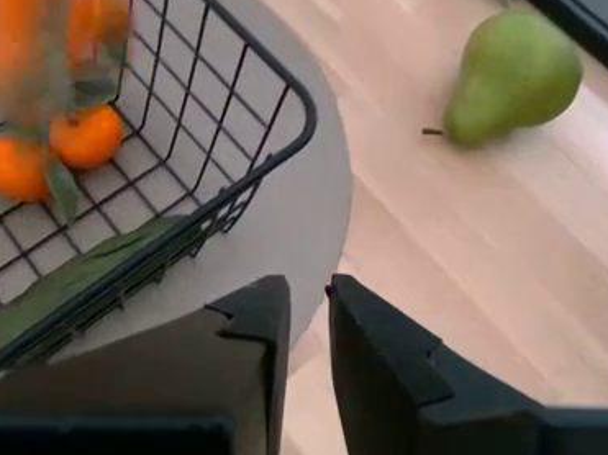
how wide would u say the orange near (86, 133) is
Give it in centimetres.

Just about 4.2 cm.

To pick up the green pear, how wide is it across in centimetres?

It's about 7.8 cm across.

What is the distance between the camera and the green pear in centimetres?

Estimated at 35.4 cm.

